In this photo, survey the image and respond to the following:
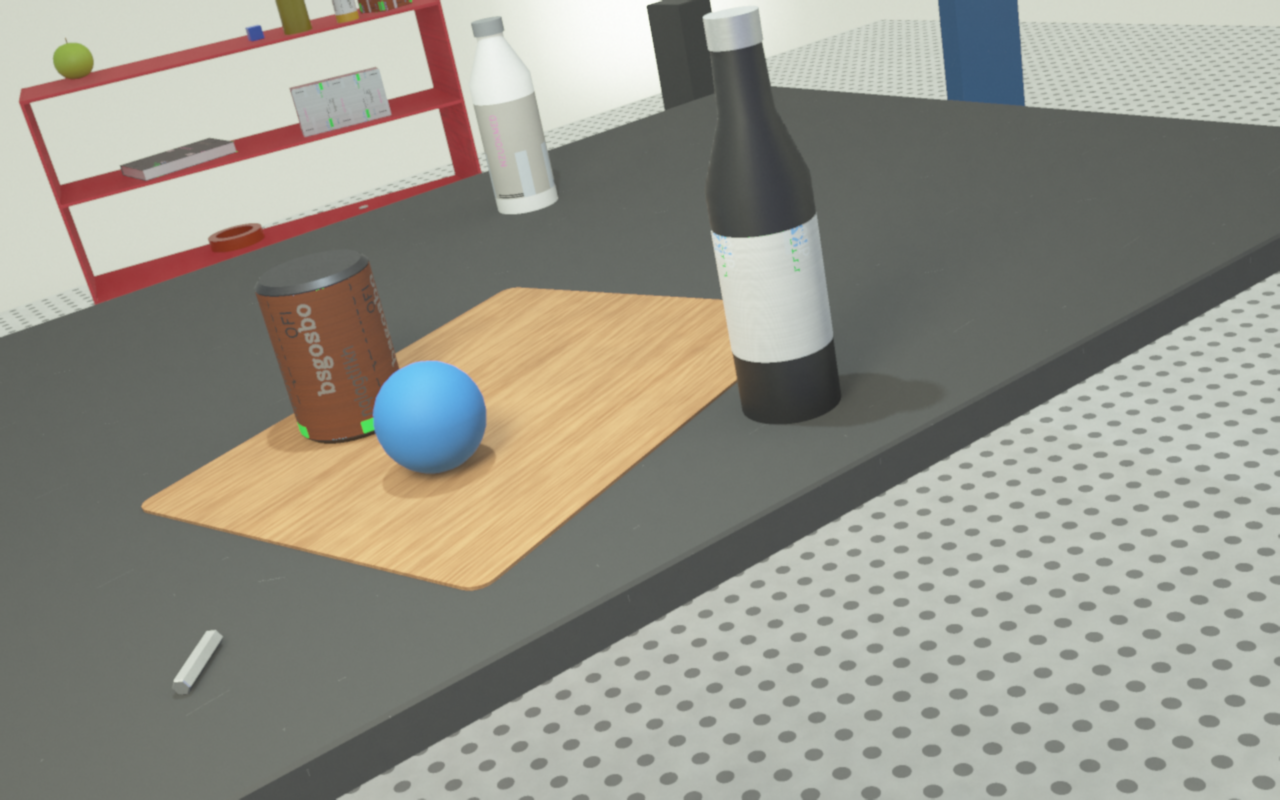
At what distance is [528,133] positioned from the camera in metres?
1.288

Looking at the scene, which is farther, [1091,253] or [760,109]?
[1091,253]

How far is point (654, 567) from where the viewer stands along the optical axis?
2.166 feet

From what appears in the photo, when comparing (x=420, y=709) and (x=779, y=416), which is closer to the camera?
(x=420, y=709)

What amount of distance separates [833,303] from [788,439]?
0.206 m

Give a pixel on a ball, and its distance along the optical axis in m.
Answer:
(430, 417), 0.761 m

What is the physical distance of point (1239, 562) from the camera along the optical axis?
6.793 feet

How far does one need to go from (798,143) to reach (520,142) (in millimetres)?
285

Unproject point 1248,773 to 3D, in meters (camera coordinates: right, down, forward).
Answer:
(0.759, 0.466, 1.668)

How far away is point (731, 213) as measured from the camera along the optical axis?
2.399 ft

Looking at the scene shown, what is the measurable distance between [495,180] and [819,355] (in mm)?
627

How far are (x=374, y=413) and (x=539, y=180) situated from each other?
0.573 m

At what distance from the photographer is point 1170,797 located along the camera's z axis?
165.6 cm

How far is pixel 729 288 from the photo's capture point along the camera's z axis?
2.485ft

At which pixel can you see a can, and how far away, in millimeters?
(328, 341), 838 millimeters

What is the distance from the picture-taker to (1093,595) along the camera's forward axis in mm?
2064

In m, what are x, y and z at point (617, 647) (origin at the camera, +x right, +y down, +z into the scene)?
(-0.037, 0.403, 2.177)

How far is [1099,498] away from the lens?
2314mm

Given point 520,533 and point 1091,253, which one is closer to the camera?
point 520,533
